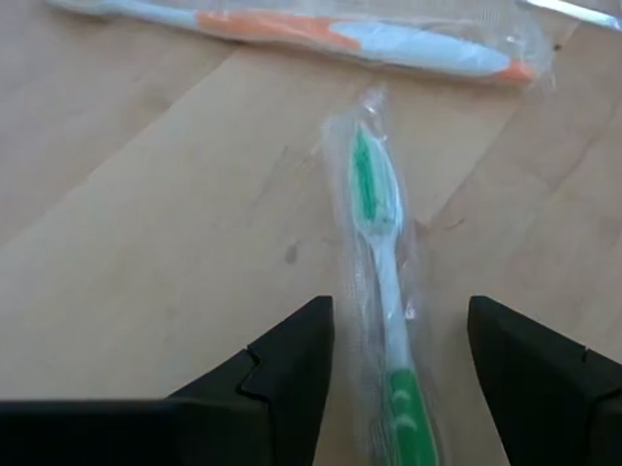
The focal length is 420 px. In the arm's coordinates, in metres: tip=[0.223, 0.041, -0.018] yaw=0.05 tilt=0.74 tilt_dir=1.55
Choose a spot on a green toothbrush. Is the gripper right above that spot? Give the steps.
Green toothbrush: pixel (376, 214)
Where the gripper would land: (398, 310)
Error right in the picture ~ -0.007 m
Error up in the picture ~ 0.022 m
Picture right, in the arm's axes = (cos(yaw), sin(yaw)) = (cos(0.05), sin(0.05)) = (0.999, 0.050)
Picture up, in the arm's axes = (-sin(yaw), cos(yaw)) = (-0.050, 0.999)
Move = error right * picture right + error up * picture up = -0.007 * (0.999, 0.050) + 0.022 * (-0.050, 0.999) = (-0.008, 0.022) m
New position = tip + move = (0.223, 0.041) + (-0.008, 0.022) = (0.215, 0.063) m
Distance to move = sqrt((-0.008)**2 + 0.022**2) = 0.023 m
Lined up (within 0.02 m)? 0.023 >= 0.02, so no
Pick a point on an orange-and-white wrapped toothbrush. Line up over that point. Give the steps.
Orange-and-white wrapped toothbrush: pixel (357, 38)
Where the gripper would land: (398, 310)
Error right in the picture ~ -0.012 m
Error up in the picture ~ 0.082 m
Picture right, in the arm's axes = (cos(yaw), sin(yaw)) = (cos(0.05), sin(0.05)) = (0.999, 0.050)
Picture up, in the arm's axes = (-sin(yaw), cos(yaw)) = (-0.050, 0.999)
Move = error right * picture right + error up * picture up = -0.012 * (0.999, 0.050) + 0.082 * (-0.050, 0.999) = (-0.016, 0.081) m
New position = tip + move = (0.223, 0.041) + (-0.016, 0.081) = (0.207, 0.122) m
Distance to move = sqrt((-0.016)**2 + 0.081**2) = 0.083 m
Lined up before moving (within 0.02 m)? 0.083 >= 0.02, so no
